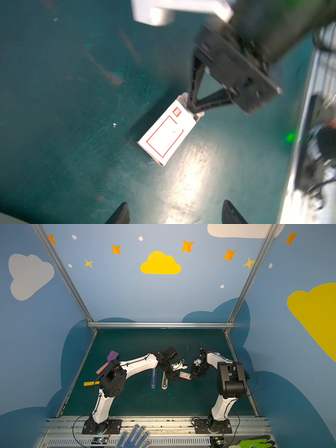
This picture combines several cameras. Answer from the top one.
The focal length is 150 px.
**Question:** To line the hand up with the staple box at (165, 133), how far left or right, and how far up or down in metres? Return JSON. Use signs: + is right and down.
**Answer:** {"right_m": -0.009, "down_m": 0.000}

**Question:** Along the gripper's forward direction, how far do the fingertips have left to the staple box at (165, 133) in metres? Return JSON.
**Answer:** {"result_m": 0.088}

